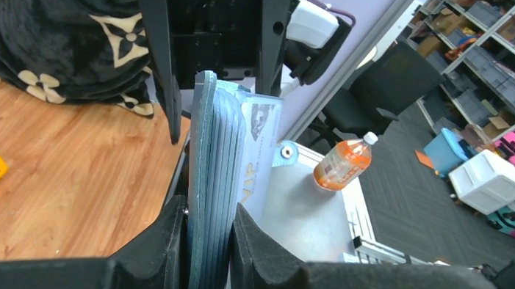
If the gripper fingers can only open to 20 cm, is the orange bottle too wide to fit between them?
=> no
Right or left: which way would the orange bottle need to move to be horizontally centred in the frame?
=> left
